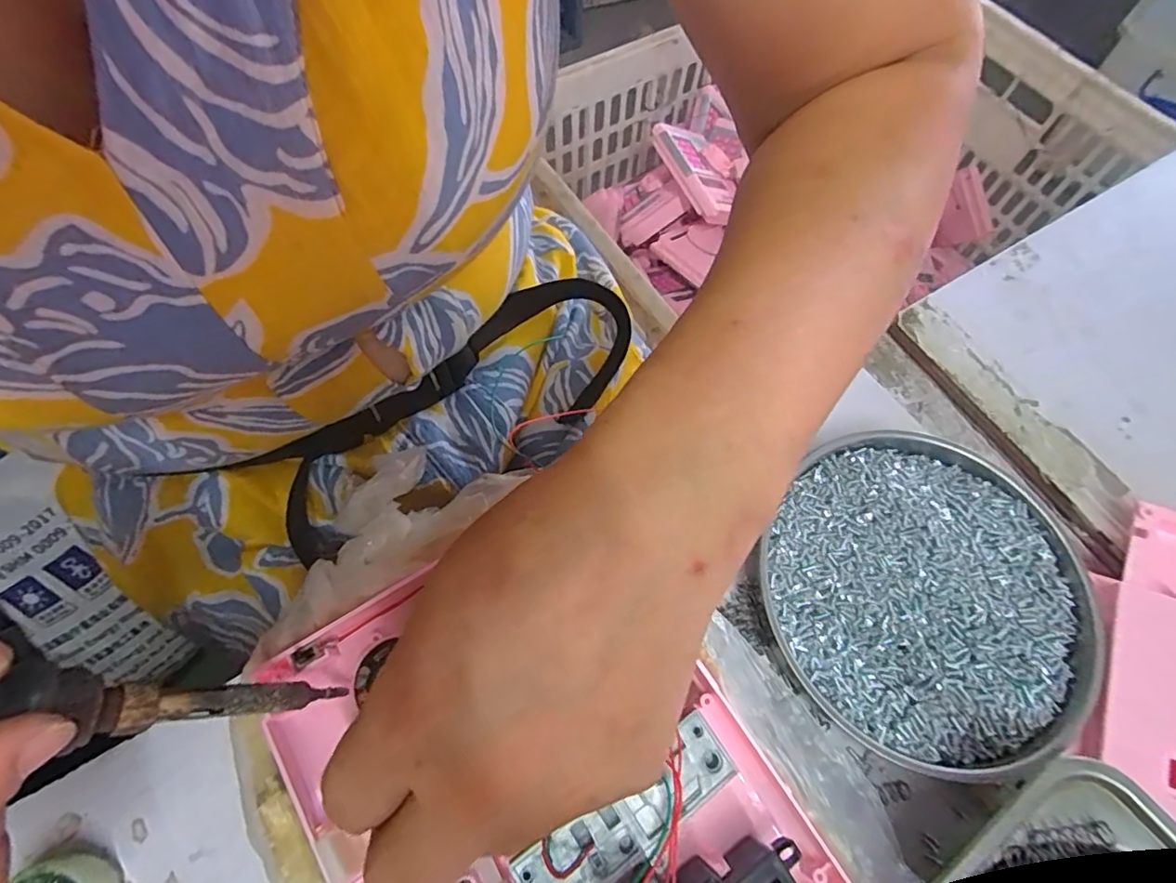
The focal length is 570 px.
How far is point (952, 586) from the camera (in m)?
0.231
